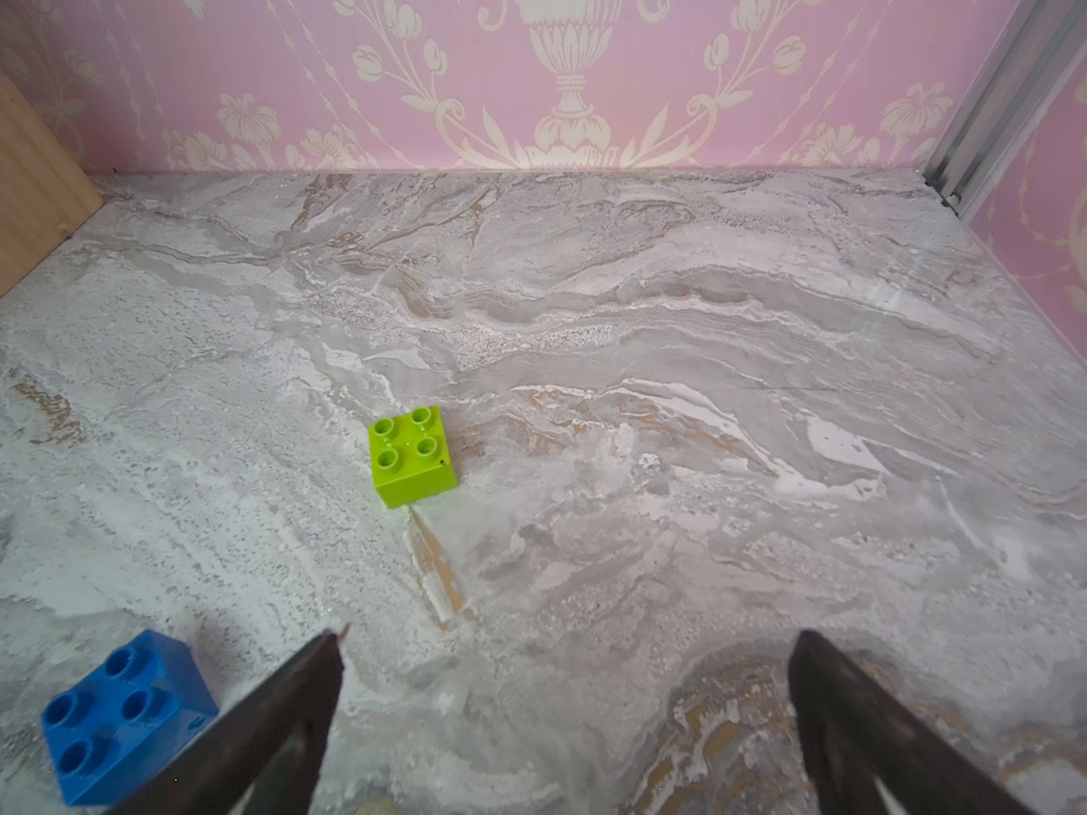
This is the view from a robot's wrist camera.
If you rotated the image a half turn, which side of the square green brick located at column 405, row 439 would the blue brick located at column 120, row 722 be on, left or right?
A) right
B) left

A

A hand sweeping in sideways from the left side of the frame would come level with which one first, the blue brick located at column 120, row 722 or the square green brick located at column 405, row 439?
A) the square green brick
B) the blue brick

B

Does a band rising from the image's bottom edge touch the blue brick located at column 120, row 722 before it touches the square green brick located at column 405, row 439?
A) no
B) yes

B

